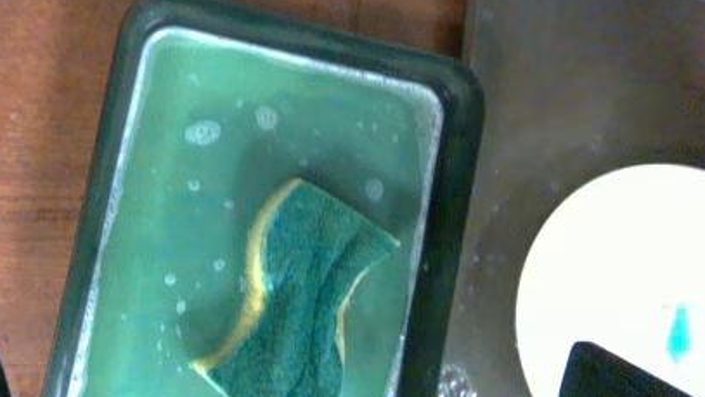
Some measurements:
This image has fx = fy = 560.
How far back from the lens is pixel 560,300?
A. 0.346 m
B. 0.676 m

A. 0.346 m

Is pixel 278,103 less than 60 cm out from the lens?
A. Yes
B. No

A. Yes

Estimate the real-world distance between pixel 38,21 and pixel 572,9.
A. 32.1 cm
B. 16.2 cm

A. 32.1 cm

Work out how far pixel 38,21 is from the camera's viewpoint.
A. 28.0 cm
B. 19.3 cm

A. 28.0 cm

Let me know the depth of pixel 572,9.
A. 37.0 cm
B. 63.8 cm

A. 37.0 cm

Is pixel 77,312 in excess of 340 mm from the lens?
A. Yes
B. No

B. No

